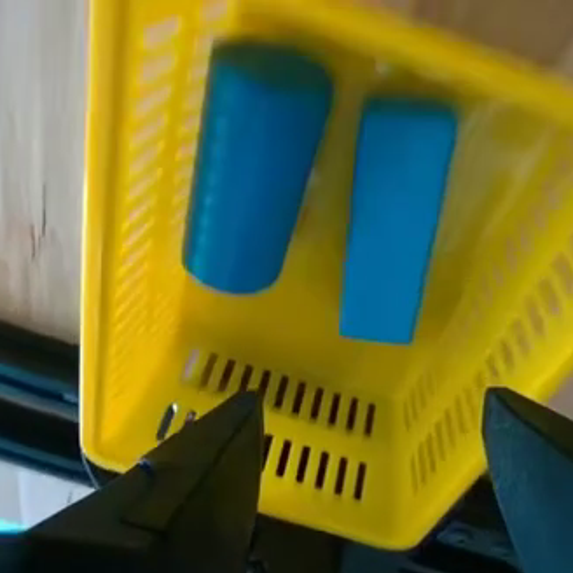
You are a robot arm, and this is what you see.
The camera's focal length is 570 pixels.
If this image were displayed mirrored, would the blue block at (407, 124) show up on the left or right half? left
If the blue block at (407, 124) were moved to the other side of the blue cylinder at (268, 96), which way would it travel in the picture, left or right? left
